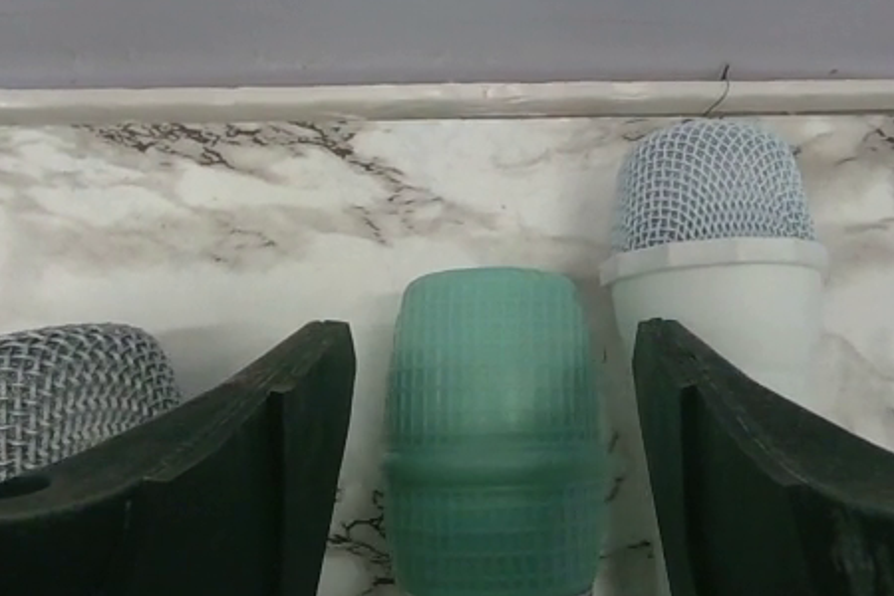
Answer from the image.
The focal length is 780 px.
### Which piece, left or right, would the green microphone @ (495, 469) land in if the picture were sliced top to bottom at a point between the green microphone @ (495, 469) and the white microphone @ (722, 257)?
left

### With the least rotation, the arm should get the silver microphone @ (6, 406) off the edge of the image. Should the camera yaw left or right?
right

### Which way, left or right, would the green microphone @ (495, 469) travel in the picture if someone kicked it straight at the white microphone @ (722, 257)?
right

